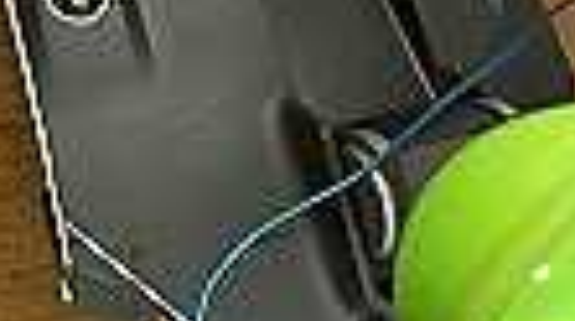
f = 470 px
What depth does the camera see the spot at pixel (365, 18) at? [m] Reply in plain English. Measured from the camera, the spot at pixel (365, 18) is 0.574 meters away.
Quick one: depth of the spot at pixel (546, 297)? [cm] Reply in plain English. Relative to the camera, the spot at pixel (546, 297) sits at a depth of 15.4 centimeters.
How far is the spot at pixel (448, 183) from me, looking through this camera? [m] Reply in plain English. From where the picture was taken, the spot at pixel (448, 183) is about 0.130 meters away.
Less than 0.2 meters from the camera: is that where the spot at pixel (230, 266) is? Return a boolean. False
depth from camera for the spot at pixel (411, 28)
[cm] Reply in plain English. Looking through the camera, the spot at pixel (411, 28) is about 56.9 centimeters away.
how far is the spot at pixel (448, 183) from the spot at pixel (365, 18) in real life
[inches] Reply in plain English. Taking depth into account, the spot at pixel (365, 18) and the spot at pixel (448, 183) are 19.0 inches apart.
